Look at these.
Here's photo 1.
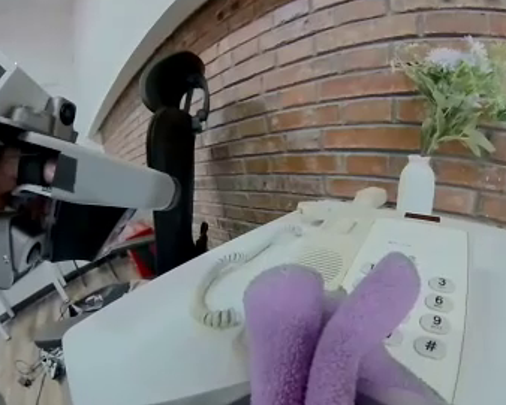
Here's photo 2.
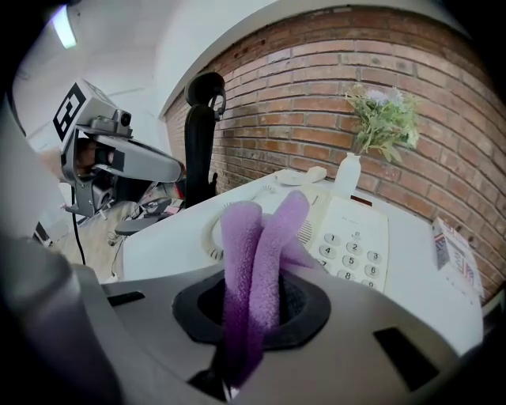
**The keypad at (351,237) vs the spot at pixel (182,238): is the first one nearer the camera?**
Yes

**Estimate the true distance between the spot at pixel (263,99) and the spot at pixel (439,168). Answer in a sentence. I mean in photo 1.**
They're about 507 millimetres apart.

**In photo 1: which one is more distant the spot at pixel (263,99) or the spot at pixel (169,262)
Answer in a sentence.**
The spot at pixel (263,99) is further away.

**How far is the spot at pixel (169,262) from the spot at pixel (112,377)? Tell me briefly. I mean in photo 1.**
approx 379 millimetres

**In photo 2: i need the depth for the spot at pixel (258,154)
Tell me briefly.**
Somewhere near 611 millimetres.

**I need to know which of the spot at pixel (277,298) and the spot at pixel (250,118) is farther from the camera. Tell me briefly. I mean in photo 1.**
the spot at pixel (250,118)

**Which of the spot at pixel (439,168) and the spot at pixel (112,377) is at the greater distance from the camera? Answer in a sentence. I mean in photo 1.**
I'd go with the spot at pixel (439,168).

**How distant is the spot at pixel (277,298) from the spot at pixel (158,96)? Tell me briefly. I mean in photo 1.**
roughly 554 millimetres

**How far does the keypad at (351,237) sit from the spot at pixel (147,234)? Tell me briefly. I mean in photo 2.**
Close to 343 millimetres.

